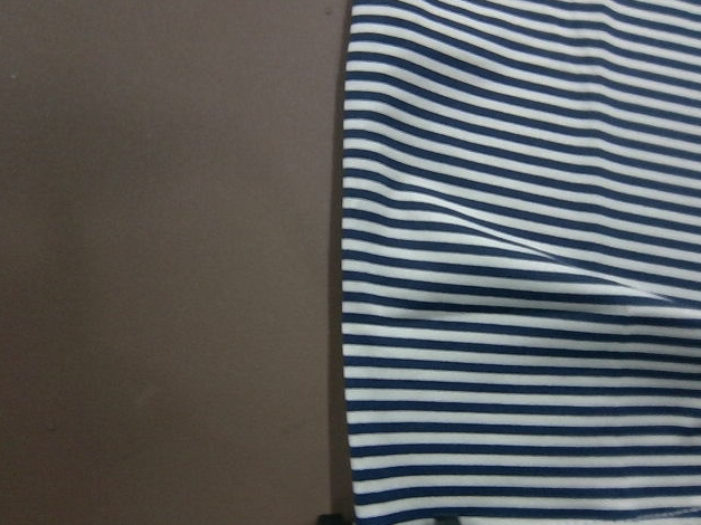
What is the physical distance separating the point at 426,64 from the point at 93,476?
0.540ft

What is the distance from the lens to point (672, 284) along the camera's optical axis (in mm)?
175

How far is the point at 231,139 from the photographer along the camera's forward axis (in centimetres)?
16.6

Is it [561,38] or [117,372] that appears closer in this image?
[117,372]

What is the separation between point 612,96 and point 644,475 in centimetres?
12.7

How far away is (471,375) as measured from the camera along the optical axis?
162mm

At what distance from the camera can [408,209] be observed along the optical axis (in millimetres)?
169

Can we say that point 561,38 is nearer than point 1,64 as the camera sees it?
No

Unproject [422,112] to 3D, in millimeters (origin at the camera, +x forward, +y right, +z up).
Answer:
(174, 24, 50)

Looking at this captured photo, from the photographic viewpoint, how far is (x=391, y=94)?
0.171 meters

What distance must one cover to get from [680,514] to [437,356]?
0.092 m

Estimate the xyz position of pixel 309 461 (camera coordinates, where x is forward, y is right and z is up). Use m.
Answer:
(0.157, -0.012, -0.060)

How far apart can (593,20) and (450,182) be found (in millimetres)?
81

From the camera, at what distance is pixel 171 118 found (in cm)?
16.5

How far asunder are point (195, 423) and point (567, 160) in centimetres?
14.8

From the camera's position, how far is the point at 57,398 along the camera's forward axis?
0.153m

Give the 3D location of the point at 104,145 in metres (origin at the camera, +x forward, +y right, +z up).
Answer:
(0.162, -0.077, 0.036)

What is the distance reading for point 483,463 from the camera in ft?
0.521

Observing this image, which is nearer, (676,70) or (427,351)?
(427,351)

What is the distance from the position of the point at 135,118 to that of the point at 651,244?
175 mm

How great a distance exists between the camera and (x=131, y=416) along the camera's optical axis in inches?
6.07
